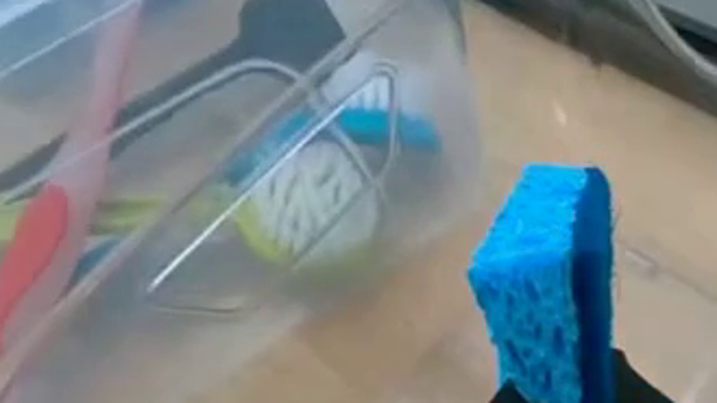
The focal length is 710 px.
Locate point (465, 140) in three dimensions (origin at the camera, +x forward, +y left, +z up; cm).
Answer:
(23.7, -3.7, 2.0)

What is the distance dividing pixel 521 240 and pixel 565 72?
0.701 ft

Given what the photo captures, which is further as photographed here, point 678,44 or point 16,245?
point 678,44

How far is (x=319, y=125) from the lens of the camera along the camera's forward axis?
0.189 meters

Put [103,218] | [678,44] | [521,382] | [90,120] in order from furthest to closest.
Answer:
1. [678,44]
2. [103,218]
3. [90,120]
4. [521,382]

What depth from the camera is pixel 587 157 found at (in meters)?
0.251

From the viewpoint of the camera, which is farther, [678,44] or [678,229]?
[678,44]

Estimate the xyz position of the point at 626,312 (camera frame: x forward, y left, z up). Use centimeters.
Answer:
(21.2, -8.5, -3.5)

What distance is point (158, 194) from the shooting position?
0.182 m

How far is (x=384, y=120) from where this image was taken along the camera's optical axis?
0.664 feet

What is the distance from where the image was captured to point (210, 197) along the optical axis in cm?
19.1

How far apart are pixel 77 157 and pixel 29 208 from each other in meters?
0.017

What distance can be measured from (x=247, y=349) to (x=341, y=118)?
104 millimetres

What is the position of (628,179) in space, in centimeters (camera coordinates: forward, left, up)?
(23.9, -9.6, 0.8)

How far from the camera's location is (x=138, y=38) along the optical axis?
145mm

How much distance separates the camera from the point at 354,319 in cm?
24.8

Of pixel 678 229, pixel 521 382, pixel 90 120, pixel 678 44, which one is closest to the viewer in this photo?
pixel 521 382

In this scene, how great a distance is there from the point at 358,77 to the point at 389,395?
0.103m

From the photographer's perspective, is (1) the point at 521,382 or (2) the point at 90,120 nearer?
(1) the point at 521,382

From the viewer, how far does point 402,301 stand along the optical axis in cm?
24.5

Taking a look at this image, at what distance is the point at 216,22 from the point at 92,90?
0.089 feet

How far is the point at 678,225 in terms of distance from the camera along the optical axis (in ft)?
0.728

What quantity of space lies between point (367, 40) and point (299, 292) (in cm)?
10.5
